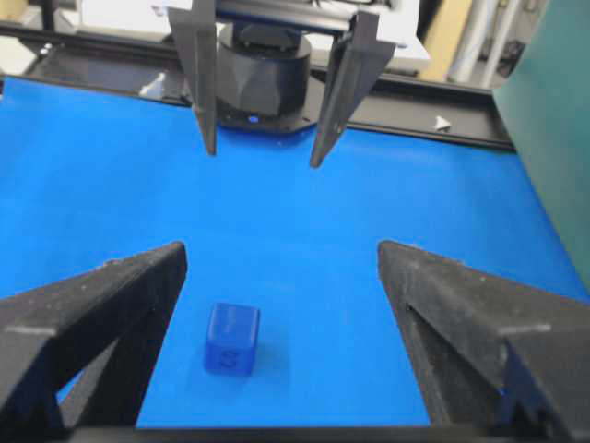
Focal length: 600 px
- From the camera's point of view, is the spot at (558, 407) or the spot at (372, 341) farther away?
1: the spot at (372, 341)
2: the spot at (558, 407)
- 1
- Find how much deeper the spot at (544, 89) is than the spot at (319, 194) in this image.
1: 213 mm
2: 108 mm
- 2
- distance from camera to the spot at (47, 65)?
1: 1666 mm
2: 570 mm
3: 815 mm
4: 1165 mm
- 3
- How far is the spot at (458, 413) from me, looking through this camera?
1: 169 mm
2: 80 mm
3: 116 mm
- 3
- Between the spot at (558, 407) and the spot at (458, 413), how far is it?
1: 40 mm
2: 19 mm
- 1
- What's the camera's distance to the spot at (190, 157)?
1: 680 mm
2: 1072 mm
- 1
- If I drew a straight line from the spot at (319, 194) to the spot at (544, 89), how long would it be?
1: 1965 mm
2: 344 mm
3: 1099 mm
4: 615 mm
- 2
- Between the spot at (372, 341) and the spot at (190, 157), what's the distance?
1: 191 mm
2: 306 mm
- 2
